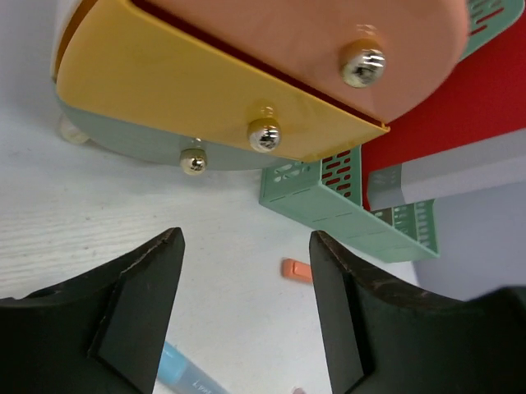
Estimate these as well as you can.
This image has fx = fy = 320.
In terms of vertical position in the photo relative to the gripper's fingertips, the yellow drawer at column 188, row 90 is further up.
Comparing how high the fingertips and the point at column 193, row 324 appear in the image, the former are higher.
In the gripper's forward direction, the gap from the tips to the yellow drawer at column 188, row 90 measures 7.4 cm.
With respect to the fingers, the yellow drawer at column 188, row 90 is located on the left.
